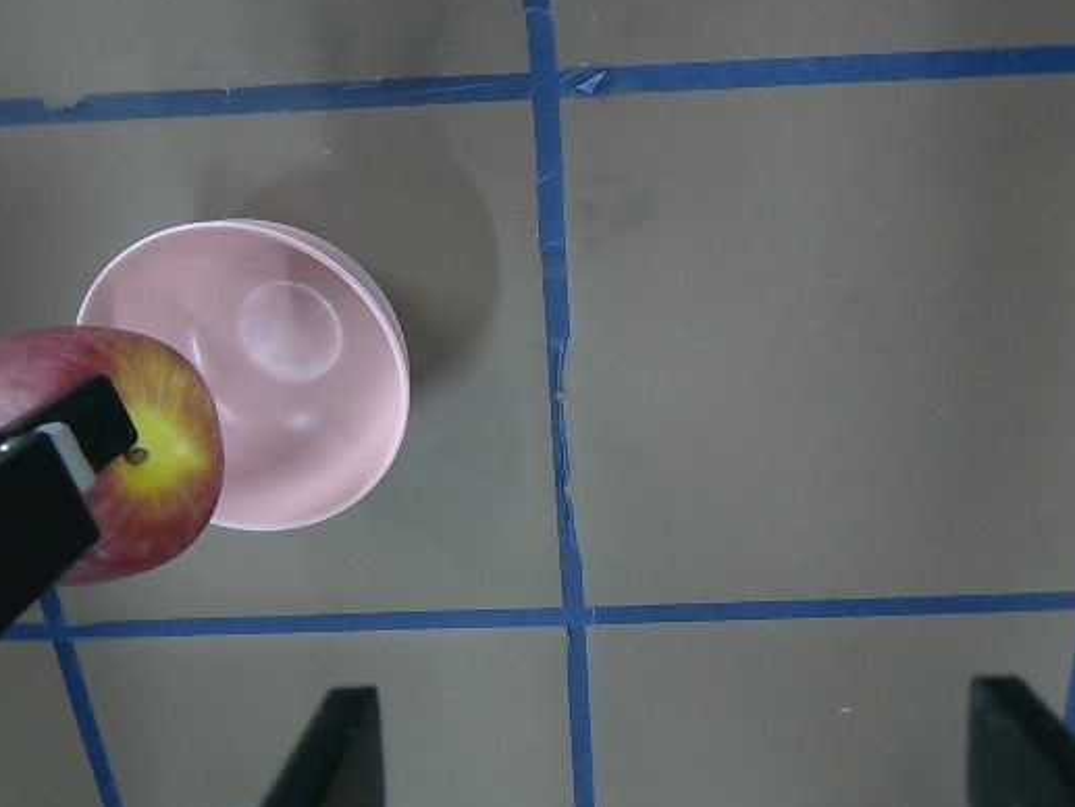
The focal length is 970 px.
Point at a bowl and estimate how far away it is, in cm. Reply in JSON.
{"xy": [290, 331], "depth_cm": 39.4}
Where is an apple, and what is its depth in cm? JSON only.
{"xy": [150, 500], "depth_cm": 27.2}
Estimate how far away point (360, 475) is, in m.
0.363
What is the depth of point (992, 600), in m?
0.437
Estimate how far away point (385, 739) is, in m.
0.473
